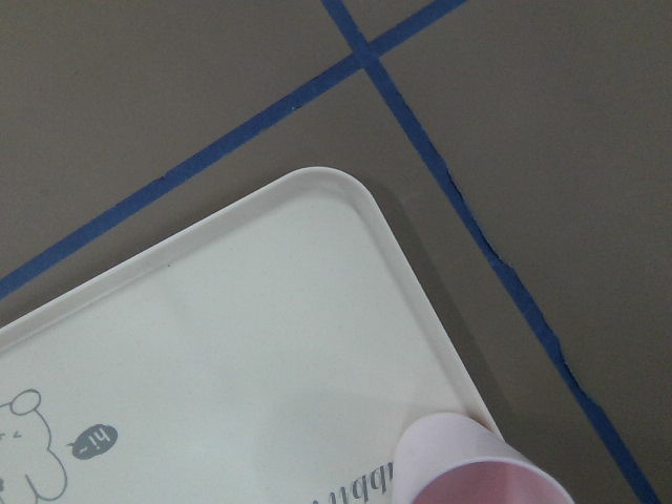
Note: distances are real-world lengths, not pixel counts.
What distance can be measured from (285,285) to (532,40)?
0.195 metres

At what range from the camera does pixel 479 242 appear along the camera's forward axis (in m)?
0.274

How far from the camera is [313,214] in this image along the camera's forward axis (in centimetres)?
27.4

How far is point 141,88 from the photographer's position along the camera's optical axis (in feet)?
0.901

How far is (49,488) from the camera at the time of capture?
0.276 m

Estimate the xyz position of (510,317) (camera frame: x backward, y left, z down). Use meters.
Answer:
(-0.275, -0.098, 0.035)

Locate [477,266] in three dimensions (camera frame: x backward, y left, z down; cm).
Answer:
(-27.5, -7.9, 0.6)

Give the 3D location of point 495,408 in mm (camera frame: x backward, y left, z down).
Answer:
(-276, -90, 87)

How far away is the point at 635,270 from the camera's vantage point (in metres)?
0.274

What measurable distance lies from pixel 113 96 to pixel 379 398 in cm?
22.7

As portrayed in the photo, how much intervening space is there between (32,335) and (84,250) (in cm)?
5.6

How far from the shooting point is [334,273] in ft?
0.898

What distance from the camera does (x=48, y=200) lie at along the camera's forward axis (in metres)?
0.276

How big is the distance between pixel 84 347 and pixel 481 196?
0.783ft

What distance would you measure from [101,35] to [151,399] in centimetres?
20.7

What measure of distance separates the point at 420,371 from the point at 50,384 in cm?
20.9

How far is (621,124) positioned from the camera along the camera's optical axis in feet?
0.893

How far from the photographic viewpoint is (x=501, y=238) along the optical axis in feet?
0.900
